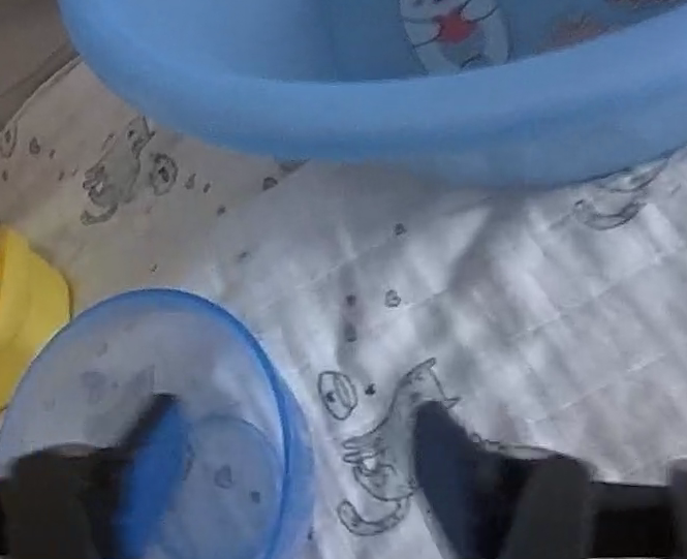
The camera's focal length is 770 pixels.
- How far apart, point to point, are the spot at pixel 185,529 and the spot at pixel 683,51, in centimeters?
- 19.5 cm
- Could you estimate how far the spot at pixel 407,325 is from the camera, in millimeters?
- 224 mm
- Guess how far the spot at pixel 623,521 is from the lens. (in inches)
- 3.4 in
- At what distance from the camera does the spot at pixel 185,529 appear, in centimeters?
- 23.0 cm
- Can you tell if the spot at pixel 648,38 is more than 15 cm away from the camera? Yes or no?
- No
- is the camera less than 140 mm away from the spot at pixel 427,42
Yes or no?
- No
